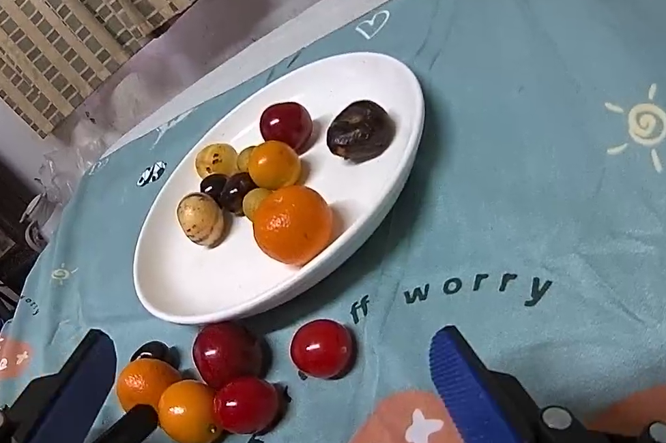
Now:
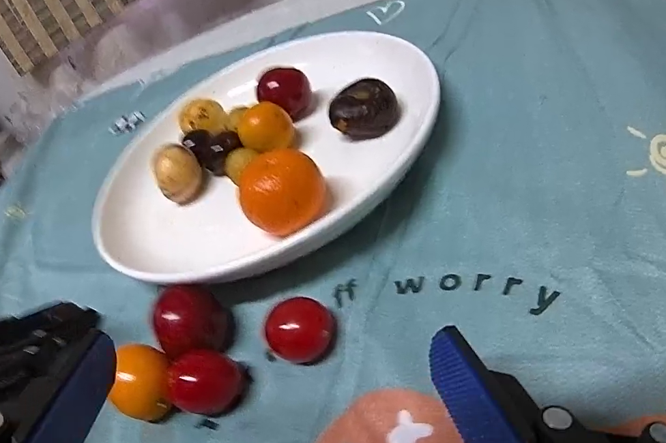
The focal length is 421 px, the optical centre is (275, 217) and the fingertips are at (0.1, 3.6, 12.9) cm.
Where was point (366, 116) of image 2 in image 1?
[360, 139]
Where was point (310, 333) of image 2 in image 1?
[330, 351]
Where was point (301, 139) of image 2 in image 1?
[308, 169]
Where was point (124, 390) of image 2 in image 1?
[176, 421]
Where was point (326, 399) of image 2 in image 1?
[352, 407]
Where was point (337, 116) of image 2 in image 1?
[334, 143]
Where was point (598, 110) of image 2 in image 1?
[575, 90]
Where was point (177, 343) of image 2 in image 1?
[218, 375]
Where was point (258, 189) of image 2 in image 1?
[270, 228]
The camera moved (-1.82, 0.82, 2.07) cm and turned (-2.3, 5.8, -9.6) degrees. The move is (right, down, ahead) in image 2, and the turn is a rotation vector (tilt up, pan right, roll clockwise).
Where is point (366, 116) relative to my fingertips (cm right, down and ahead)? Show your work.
Same point in image 1: (360, 139)
Lens distortion: small
With the camera's turn undone = (360, 139) rotated by (2.3, -5.8, 9.6) degrees = (330, 135)
Shift in x = 330 - 366 = -36 px
Pixels from centre = 330 - 275 = 55 px
Depth = (focal length * move right - pixels from centre * move ahead) / shift = (421 * (-1.82) - 55 * 2.07) / (-36) = (-766.22 - 113.85) / (-36) = -880.07 / (-36) = 24.4 cm
Right of the camera ~ 5.4 cm
Down from the camera ~ -6.1 cm
From the fingertips = (right, down, depth) - fingertips = (5.4, -6.1, 24.4) - (0.1, 3.6, 12.9) = (5.3, -9.7, 11.5) cm
Would closing now pinch that exact spot? no
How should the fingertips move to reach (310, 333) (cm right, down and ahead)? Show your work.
Same point in image 1: (330, 351)
Lens distortion: small
With the camera's turn undone = (330, 351) rotated by (2.3, -5.8, 9.6) degrees = (266, 336)
Shift in x = 266 - 310 = -44 px
Pixels from centre = 266 - 275 = -9 px
Depth = (focal length * move right - pixels from centre * move ahead) / shift = (421 * (-1.82) - (-9) * 2.07) / (-44) = (-766.22 - (-18.63)) / (-44) = -747.59 / (-44) = 17.0 cm
Right of the camera = (x - centre x) * depth / focal length = (310 - 275) * 17.0 / 421 = 1.4 cm
Down from the camera = (y - centre y) * depth / focal length = (333 - 217) * 17.0 / 421 = 4.7 cm
From the fingertips = (right, down, depth) - fingertips = (1.4, 4.7, 17.0) - (0.1, 3.6, 12.9) = (1.3, 1.1, 4.1) cm
Would closing now pinch that exact spot? no
